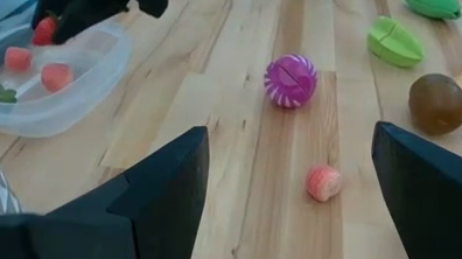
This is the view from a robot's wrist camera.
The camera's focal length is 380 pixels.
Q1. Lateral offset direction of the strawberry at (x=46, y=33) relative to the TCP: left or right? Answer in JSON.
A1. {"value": "left"}

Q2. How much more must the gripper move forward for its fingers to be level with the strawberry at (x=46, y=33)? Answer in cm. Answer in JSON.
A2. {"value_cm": 27.9}

